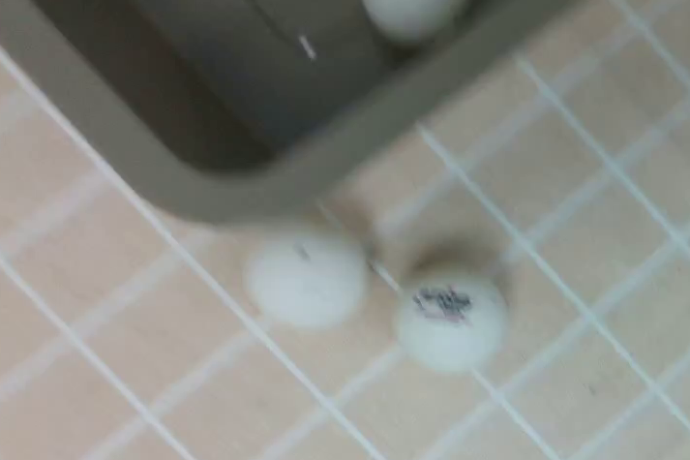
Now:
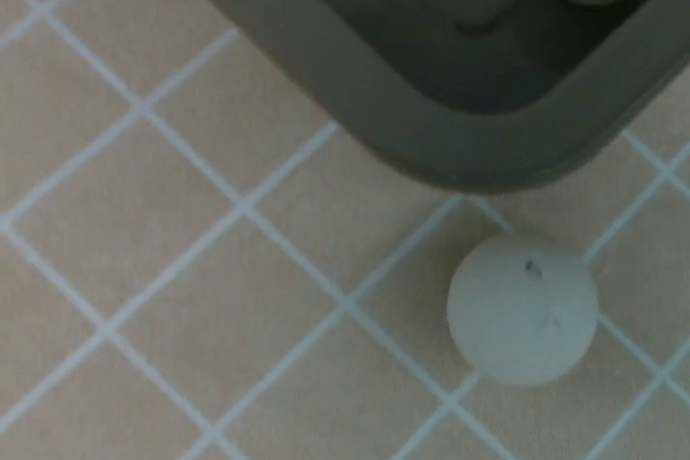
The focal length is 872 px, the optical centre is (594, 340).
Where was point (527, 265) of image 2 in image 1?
[300, 251]
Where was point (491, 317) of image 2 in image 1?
[270, 279]
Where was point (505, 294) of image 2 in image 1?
[281, 264]
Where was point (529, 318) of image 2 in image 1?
[299, 283]
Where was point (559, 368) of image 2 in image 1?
[327, 319]
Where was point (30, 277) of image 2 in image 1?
out of view
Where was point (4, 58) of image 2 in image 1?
out of view
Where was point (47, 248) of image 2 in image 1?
out of view
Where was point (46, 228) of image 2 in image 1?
out of view
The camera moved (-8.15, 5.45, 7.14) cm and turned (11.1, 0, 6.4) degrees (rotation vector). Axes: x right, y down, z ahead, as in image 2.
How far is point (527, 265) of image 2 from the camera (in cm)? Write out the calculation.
Match in image 1: (300, 251)
Lens distortion: small
Without the rotation = (300, 251) rotated by (-11.1, 0, -6.4) degrees = (301, 454)
Disparity in x = 301 − 527 = -226 px
Pixels from centre = 301 − 594 = -293 px
Depth = (focal length × move right − pixels from centre × move ahead) ÷ disparity = (872 × (-8.15) − (-293) × 7.14) ÷ (-226) = (-7106.8 − (-2092.02)) ÷ (-226) = -5014.78 ÷ (-226) = 22.2 cm
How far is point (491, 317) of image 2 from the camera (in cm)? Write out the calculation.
Match in image 1: (270, 279)
Lens distortion: small
Without the rotation = (270, 279) rotated by (-11.1, 0, -6.4) degrees = (272, 485)
Disparity in x = 272 − 491 = -219 px
Pixels from centre = 272 − 594 = -322 px
Depth = (focal length × move right − pixels from centre × move ahead) ÷ disparity = (872 × (-8.15) − (-322) × 7.14) ÷ (-219) = (-7106.8 − (-2299.08)) ÷ (-219) = -4807.72 ÷ (-219) = 22.0 cm
